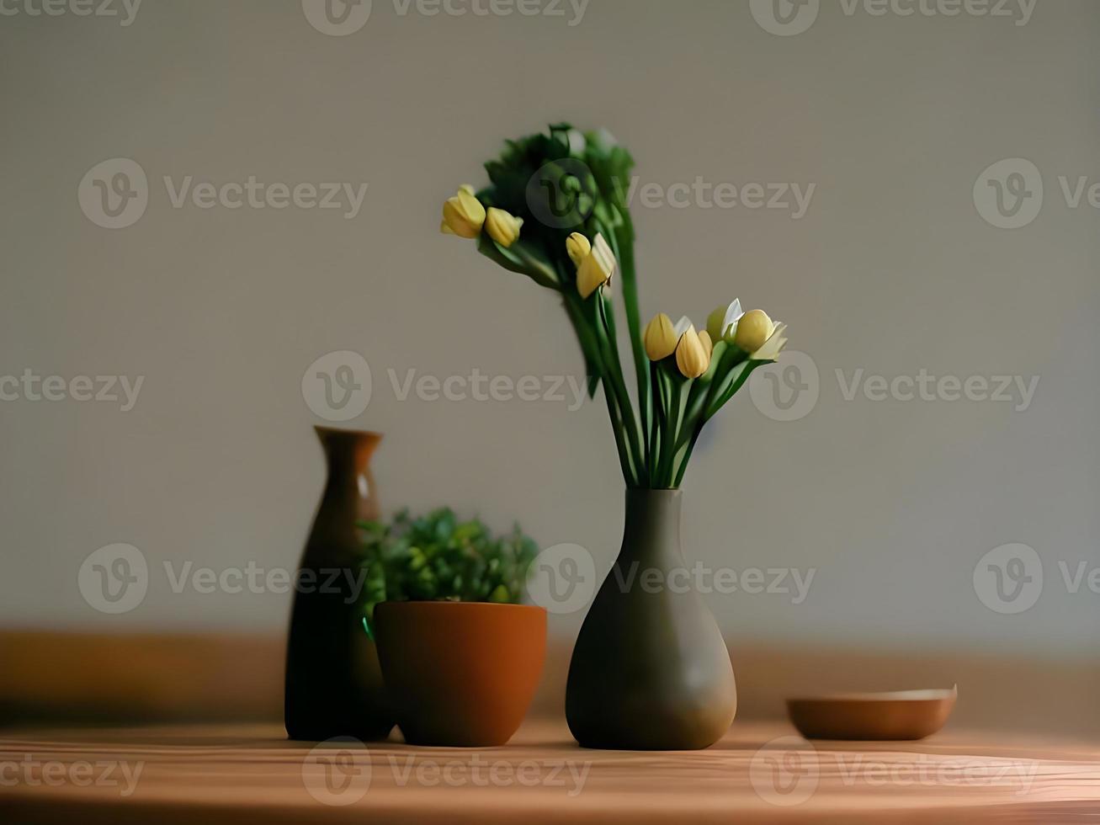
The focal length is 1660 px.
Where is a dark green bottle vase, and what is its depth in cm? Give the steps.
Position in the image: (336, 609)
Edges: (329, 737), (344, 431)
Span in the image = √((344 − 329)² + (737 − 431)²) = 306 px
True span ≈ 22.1 cm
Distance = focal length × true span / span in the image = 1660 × 22.1 / 306 = 119.9 cm
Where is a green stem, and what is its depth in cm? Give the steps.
Position in the image: (634, 323)
Edges: (625, 211), (649, 462)
Span in the image = √((649 − 625)² + (462 − 211)²) = 252 px
True span ≈ 18.6 cm
Distance = focal length × true span / span in the image = 1660 × 18.6 / 252 = 122.5 cm
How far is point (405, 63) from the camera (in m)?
1.520
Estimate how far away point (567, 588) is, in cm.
145.3
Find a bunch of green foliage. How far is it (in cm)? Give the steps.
Position in the image: (441, 560)
Edges: (362, 560), (531, 560)
Span in the image = 531 − 362 = 169 px
True span ≈ 12.1 cm
Distance = focal length × true span / span in the image = 1660 × 12.1 / 169 = 118.9 cm
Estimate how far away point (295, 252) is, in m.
1.495
